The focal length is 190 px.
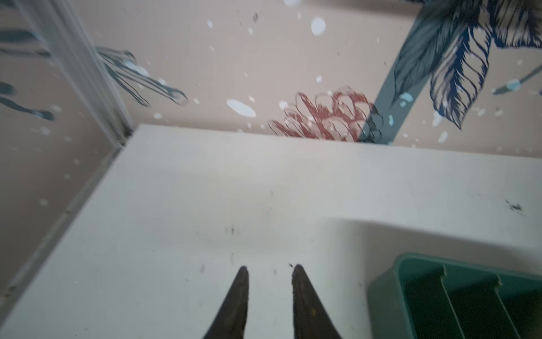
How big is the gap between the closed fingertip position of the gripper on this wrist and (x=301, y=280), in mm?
21

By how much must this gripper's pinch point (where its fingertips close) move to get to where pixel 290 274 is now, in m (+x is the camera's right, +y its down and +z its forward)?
(0.031, 0.091, 0.170)

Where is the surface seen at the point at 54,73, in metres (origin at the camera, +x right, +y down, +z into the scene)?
(-0.348, -0.140, 0.308)

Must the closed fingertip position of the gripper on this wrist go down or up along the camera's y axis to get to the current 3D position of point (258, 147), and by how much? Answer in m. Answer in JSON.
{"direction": "up", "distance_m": 0.087}

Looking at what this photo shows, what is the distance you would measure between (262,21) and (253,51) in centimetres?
4.5

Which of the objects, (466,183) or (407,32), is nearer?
(407,32)

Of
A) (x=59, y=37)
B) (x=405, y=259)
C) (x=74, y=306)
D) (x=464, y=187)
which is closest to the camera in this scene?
(x=405, y=259)

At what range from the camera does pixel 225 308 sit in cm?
6.7

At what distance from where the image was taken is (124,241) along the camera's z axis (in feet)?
0.902

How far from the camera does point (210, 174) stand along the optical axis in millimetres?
359

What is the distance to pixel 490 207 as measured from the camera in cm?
35.8

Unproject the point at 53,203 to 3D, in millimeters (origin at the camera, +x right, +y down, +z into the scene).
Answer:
(-365, 60, 320)

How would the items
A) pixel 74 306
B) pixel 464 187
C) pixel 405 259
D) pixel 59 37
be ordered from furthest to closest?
1. pixel 464 187
2. pixel 59 37
3. pixel 74 306
4. pixel 405 259

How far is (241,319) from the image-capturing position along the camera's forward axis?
0.067 metres

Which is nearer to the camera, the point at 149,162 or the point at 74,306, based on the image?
the point at 74,306

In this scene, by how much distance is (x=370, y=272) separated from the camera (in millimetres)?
273

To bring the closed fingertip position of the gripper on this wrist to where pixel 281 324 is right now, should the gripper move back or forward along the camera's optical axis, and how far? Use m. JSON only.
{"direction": "forward", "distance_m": 0.136}

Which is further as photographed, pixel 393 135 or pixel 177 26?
pixel 393 135

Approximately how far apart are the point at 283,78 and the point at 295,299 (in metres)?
0.358

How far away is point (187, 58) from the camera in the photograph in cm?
34.2

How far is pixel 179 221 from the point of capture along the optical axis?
0.981 feet

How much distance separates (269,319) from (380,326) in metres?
0.126

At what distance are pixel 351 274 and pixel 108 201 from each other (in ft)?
1.285

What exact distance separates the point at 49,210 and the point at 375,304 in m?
0.510

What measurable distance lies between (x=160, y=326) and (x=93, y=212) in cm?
19.7

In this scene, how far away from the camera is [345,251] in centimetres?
28.9

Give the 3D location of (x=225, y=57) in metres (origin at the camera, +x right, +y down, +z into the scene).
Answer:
(-0.079, -0.181, 0.341)
